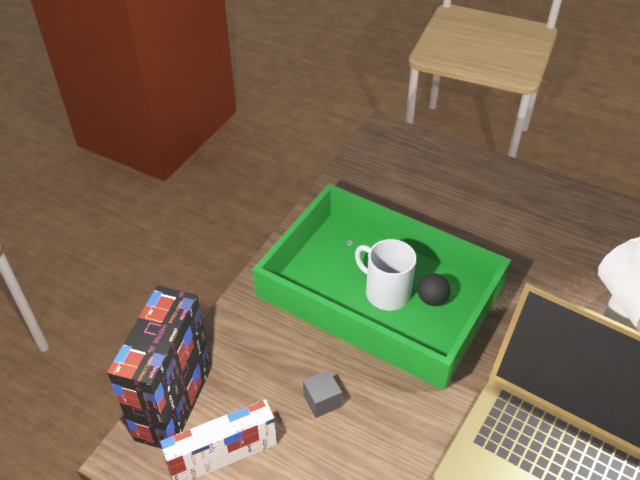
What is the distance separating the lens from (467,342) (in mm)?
1226

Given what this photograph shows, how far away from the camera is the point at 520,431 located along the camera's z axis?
1141mm

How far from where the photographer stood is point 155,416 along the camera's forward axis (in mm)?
1054

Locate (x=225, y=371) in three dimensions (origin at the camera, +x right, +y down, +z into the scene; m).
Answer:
(-0.160, 0.222, 1.230)

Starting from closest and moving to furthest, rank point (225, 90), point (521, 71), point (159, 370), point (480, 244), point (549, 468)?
point (159, 370), point (549, 468), point (480, 244), point (521, 71), point (225, 90)

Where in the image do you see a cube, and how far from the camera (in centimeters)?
(322,393), 114.8 centimeters

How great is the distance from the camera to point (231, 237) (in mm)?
2519

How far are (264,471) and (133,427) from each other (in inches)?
8.27

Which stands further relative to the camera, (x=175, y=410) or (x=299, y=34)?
(x=299, y=34)

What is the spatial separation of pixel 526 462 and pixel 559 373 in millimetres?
146

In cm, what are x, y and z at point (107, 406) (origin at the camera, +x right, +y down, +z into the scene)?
(-60.6, 47.4, 207.5)

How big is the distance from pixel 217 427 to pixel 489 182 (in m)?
0.804

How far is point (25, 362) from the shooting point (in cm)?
217.6

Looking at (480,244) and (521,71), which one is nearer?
(480,244)

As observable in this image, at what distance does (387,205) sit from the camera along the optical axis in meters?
1.499

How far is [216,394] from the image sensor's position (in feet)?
3.936

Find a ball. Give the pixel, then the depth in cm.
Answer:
[433,289], 127.9 cm

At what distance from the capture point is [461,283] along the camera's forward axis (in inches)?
53.34

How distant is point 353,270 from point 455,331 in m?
0.225
